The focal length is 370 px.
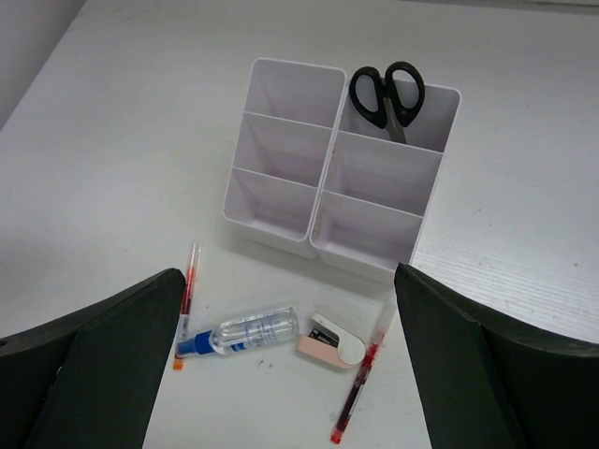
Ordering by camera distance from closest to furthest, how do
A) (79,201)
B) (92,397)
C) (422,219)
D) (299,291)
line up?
(92,397)
(422,219)
(299,291)
(79,201)

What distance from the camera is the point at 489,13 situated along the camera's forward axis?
47.8cm

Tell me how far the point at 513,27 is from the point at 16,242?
715 millimetres

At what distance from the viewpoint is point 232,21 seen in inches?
22.31

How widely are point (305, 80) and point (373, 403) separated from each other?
0.315 metres

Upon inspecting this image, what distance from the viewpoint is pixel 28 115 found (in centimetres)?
58.4

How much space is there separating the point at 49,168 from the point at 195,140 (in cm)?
23.1

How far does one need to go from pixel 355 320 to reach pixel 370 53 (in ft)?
1.147

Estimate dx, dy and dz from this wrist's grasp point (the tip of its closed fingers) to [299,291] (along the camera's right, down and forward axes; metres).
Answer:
(0.004, 0.050, 0.251)

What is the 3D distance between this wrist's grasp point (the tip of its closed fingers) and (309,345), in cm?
23.0

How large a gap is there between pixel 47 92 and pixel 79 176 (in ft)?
0.631

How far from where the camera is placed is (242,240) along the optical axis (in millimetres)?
435

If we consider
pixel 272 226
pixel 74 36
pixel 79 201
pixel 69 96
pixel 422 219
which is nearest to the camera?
pixel 422 219

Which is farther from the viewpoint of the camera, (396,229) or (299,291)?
(299,291)

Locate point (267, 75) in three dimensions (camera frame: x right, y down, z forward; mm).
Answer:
(-33, -148, 360)

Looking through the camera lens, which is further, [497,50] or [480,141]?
[497,50]

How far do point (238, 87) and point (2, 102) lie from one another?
1.368 ft

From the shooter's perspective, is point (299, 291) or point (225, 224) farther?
point (225, 224)

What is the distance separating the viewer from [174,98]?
53.4 centimetres

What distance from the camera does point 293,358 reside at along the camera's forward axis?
37.8cm

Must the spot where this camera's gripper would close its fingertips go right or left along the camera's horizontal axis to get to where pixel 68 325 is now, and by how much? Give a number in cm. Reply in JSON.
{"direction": "left", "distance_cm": 5.0}

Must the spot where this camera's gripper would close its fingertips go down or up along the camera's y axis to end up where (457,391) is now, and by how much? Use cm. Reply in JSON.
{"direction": "down", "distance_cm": 2.2}

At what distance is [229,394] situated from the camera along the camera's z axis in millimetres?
378

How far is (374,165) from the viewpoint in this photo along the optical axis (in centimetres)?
35.3

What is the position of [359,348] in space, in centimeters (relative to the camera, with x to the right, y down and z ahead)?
(5.5, 11.3, 34.5)

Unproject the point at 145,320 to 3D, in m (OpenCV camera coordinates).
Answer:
(-0.048, 0.029, 0.114)

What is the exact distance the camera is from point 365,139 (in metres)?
0.323
